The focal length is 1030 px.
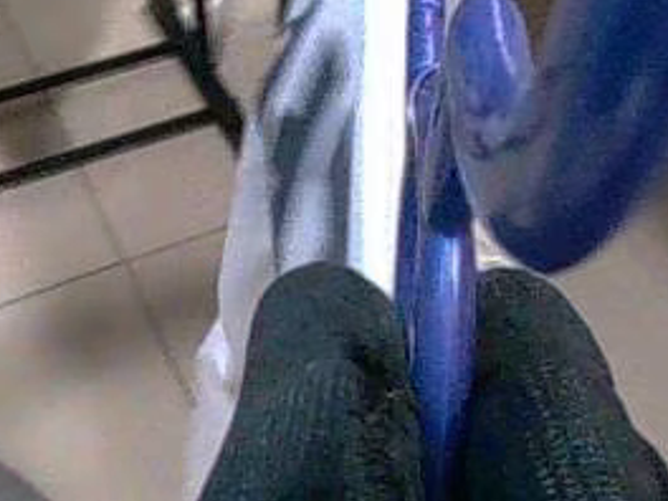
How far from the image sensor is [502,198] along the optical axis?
0.200 ft

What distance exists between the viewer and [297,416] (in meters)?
0.069

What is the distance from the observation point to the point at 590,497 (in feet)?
0.209

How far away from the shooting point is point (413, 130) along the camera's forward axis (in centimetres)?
10.9

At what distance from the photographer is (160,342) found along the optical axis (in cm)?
115.2

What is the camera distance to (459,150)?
0.065 meters

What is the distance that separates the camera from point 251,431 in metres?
0.069

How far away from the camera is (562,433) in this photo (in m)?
0.069

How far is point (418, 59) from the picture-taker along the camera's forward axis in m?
0.123
